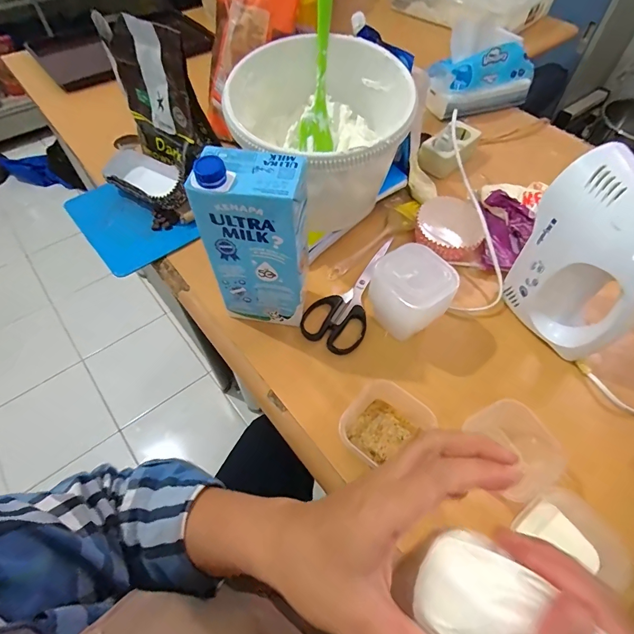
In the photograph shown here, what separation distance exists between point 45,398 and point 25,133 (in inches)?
51.62

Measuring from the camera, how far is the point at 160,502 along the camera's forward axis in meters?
0.283

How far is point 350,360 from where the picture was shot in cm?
44.3

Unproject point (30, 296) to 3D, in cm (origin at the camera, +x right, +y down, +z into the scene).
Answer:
(-102.4, -7.3, 135.7)

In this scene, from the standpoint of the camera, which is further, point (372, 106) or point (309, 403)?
point (372, 106)

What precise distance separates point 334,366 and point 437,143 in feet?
1.379

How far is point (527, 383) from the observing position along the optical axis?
1.395ft

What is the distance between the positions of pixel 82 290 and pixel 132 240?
2.959ft

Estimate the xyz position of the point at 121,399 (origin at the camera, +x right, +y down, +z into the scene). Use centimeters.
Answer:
(-68.5, 28.9, 132.4)

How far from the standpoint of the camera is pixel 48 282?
1372 mm

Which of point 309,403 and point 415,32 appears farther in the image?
point 415,32

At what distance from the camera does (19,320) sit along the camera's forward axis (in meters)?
1.329

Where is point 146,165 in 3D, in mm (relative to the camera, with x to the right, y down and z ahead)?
(-281, -250, 621)

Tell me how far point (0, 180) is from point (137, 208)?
165.5 centimetres

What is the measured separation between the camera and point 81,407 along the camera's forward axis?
1.273 metres

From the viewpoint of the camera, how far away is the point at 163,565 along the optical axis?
26.3 cm

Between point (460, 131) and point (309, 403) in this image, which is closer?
point (309, 403)

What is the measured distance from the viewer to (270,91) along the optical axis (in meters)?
0.484

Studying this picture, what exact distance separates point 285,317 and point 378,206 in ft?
0.832

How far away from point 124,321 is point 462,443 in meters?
1.626

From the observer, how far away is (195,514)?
26.4 centimetres

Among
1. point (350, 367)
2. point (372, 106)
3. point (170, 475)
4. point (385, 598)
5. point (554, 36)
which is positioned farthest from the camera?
point (554, 36)

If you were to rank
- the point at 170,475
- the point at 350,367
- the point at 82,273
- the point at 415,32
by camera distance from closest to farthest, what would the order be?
the point at 170,475, the point at 350,367, the point at 415,32, the point at 82,273
